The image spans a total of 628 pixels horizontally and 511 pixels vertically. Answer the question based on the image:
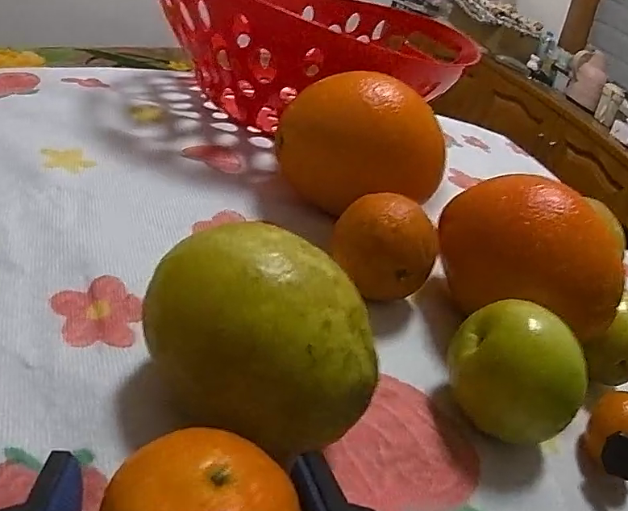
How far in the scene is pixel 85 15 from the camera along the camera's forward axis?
5.762 feet

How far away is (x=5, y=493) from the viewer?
98 mm

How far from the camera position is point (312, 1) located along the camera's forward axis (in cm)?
42.6

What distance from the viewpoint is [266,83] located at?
0.28 metres

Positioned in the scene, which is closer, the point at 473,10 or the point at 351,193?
the point at 351,193

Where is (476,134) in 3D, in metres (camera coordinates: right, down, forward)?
(0.186, -0.138, 0.529)

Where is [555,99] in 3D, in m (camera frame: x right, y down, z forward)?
(0.869, -0.560, 1.541)

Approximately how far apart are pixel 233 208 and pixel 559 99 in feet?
5.69

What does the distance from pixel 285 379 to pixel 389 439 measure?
0.209 feet

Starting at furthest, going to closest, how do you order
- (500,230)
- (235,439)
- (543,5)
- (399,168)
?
1. (543,5)
2. (399,168)
3. (500,230)
4. (235,439)

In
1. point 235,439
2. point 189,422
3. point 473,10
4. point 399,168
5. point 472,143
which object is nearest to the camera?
point 235,439

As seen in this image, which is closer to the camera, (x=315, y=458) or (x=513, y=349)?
(x=315, y=458)

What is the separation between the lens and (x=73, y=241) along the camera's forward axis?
18.4 cm

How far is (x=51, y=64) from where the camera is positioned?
107.5 centimetres

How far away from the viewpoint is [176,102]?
1.102 feet

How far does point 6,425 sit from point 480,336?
0.510 ft

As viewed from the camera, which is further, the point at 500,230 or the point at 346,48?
the point at 346,48

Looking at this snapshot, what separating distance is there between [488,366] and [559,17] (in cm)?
226.4

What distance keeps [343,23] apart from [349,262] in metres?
0.32

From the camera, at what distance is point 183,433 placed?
3.96 inches

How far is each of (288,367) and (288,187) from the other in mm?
173

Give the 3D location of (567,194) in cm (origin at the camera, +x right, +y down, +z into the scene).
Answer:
(11.3, -3.0, 19.7)

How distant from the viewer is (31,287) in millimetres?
157
